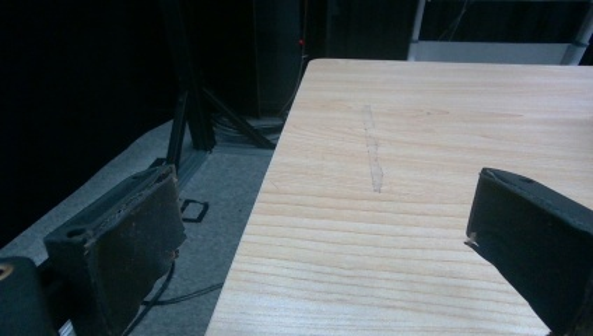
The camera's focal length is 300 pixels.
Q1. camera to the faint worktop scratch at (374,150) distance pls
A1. 24.9 centimeters

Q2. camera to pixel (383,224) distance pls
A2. 18.1 centimeters

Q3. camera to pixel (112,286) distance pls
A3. 6.2 centimeters

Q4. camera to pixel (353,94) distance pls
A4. 35.0 centimeters

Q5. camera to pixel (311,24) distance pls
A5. 117.5 centimeters

